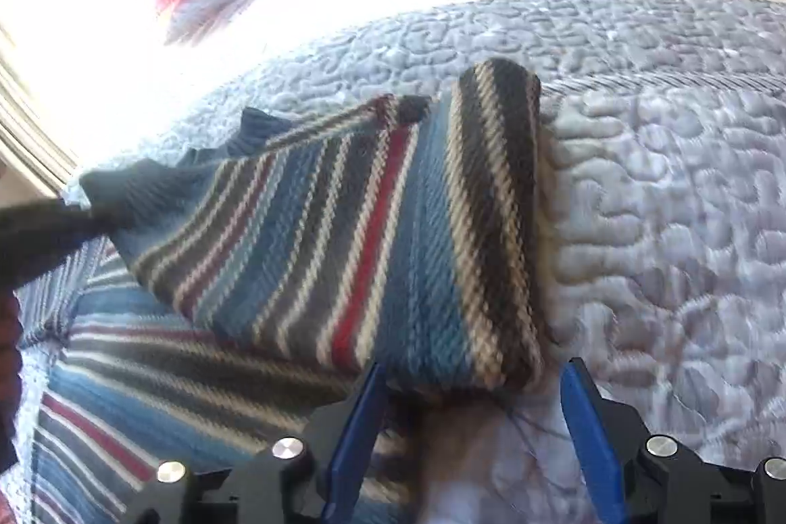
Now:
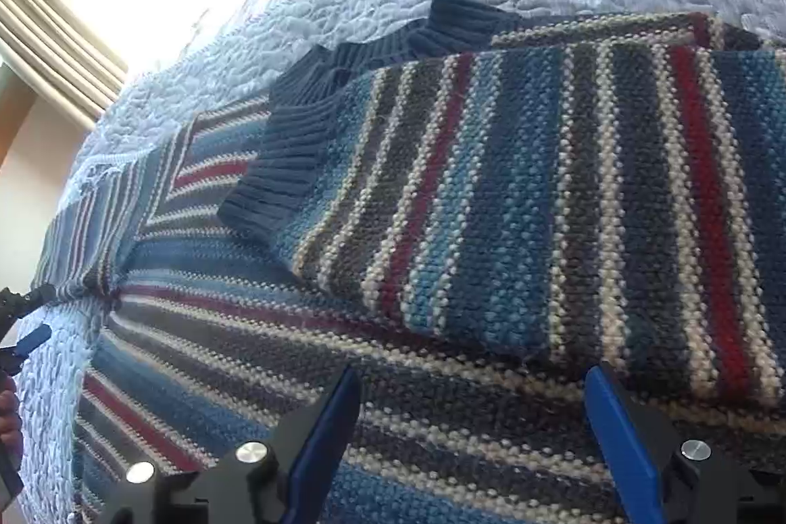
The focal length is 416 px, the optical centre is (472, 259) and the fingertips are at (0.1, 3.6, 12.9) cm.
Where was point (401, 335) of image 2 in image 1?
[216, 341]
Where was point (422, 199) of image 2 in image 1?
[224, 252]
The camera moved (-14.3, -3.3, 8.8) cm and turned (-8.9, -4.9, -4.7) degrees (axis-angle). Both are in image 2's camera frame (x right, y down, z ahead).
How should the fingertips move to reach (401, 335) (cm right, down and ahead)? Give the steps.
Same point in image 1: (216, 341)
Lens distortion: too large to triangulate
Depth by eye: about 16.1 cm
Right of the camera = (x - centre x) * depth / focal length = (401 - 472) * 16.1 / 416 = -2.7 cm
Down from the camera = (y - centre y) * depth / focal length = (335 - 259) * 16.1 / 416 = 2.9 cm
Offset = (right, down, depth) - fingertips = (-2.7, 2.9, 16.1) - (0.1, 3.6, 12.9) = (-2.8, -0.7, 3.2) cm
Is that point where the fingertips would close? no
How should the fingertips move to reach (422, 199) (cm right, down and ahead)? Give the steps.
Same point in image 1: (224, 252)
Lens distortion: too large to triangulate
Depth by eye: about 17.6 cm
Right of the camera = (x - centre x) * depth / focal length = (422 - 472) * 17.6 / 416 = -2.1 cm
Down from the camera = (y - centre y) * depth / focal length = (199 - 259) * 17.6 / 416 = -2.5 cm
Offset = (right, down, depth) - fingertips = (-2.1, -2.5, 17.6) - (0.1, 3.6, 12.9) = (-2.2, -6.1, 4.7) cm
Is that point where the fingertips would close? no
